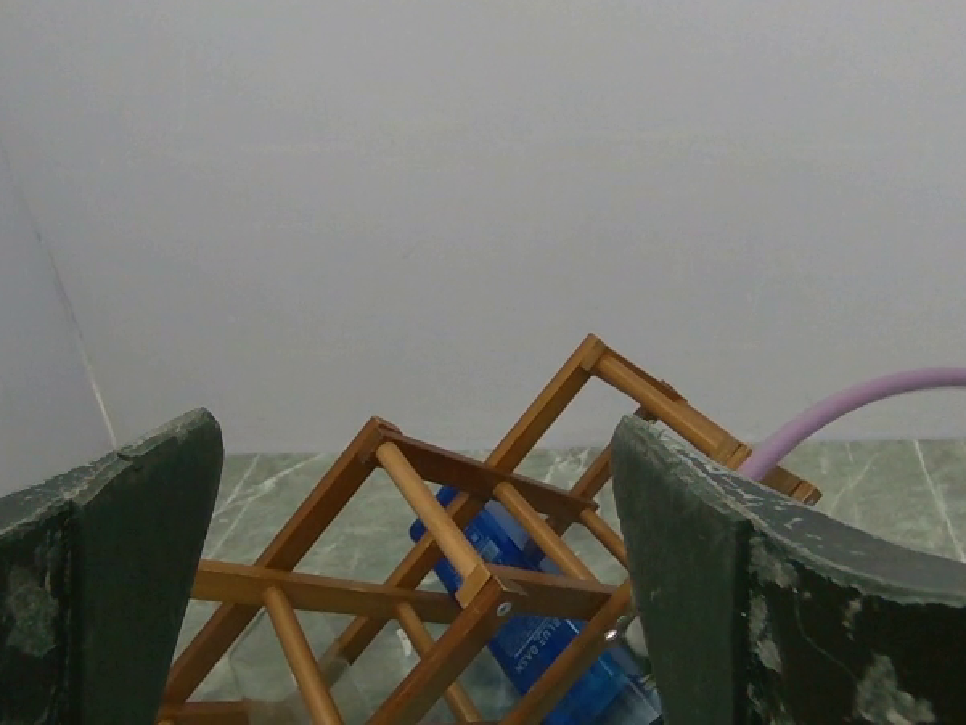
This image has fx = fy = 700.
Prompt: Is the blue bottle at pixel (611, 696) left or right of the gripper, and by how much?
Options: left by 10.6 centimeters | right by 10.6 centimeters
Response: right by 10.6 centimeters

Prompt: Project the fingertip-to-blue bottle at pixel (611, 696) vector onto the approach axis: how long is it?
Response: 1.6 centimeters

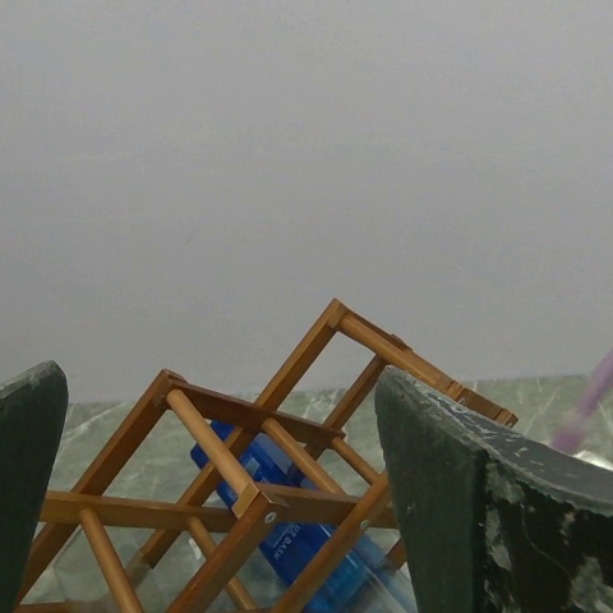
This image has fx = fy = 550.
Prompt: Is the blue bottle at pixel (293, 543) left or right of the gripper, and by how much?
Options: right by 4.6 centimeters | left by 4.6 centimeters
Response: right by 4.6 centimeters

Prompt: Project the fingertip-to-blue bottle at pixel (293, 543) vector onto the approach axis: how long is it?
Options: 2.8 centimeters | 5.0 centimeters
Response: 5.0 centimeters

